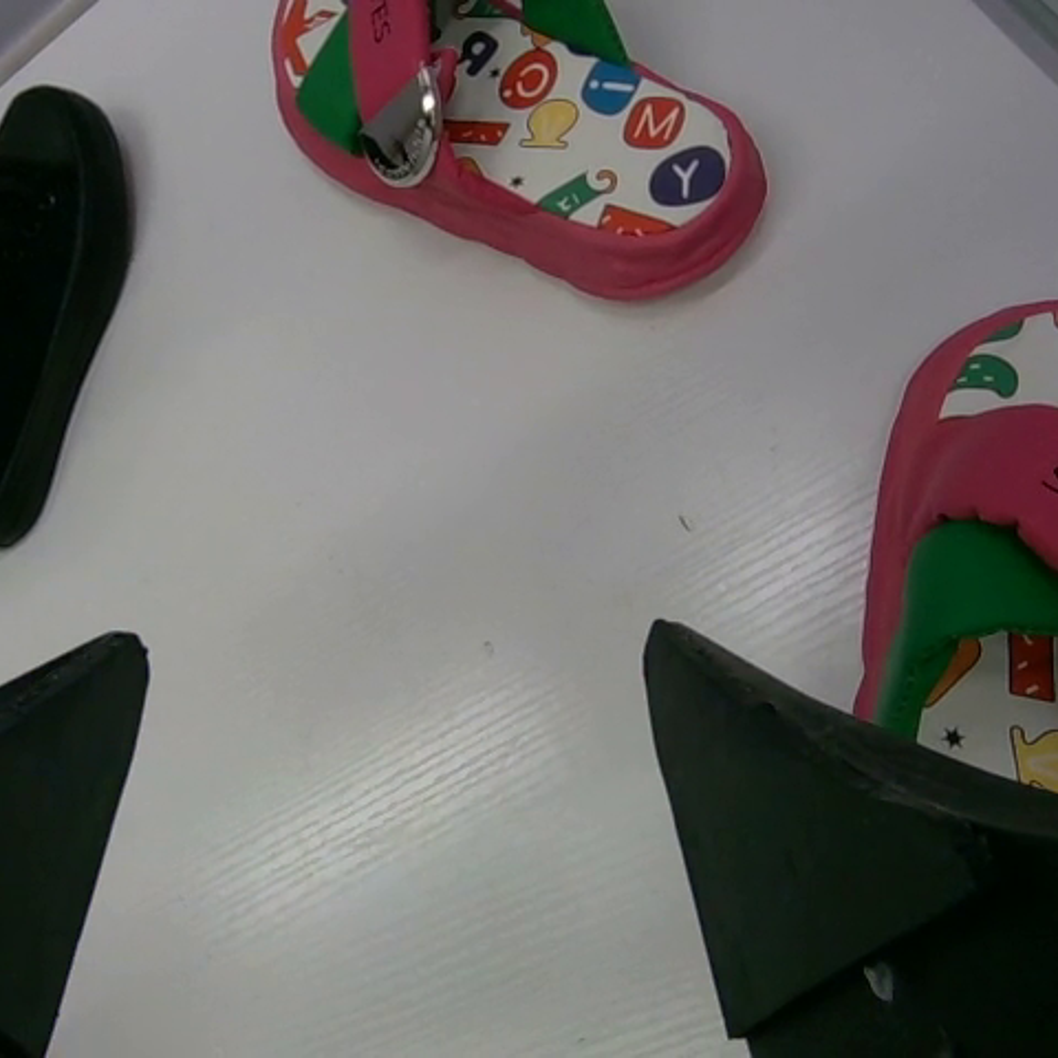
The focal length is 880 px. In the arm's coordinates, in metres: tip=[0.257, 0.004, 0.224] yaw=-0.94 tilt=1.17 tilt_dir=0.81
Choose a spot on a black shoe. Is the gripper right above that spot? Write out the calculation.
Black shoe: at (5, 320)
Going straight down, the gripper lands at: (619, 713)
Gap right in the image ≈ -0.276 m
Gap up in the image ≈ 0.195 m
Image right, in the arm's axes = (cos(yaw), sin(yaw)) = (cos(-0.94), sin(-0.94)) = (0.590, -0.808)
Image up, in the arm's axes = (-sin(yaw), cos(yaw)) = (0.808, 0.590)
Move = gap right * image right + gap up * image up = -0.276 * (0.590, -0.808) + 0.195 * (0.808, 0.590) = (-0.005, 0.338) m
Goal = tip + move = (0.257, 0.004) + (-0.005, 0.338) = (0.252, 0.342) m
Length of the move = sqrt((-0.005)^2 + 0.338^2) = 0.338 m
Lined up (within 0.02 m)? 0.338 >= 0.02, so no
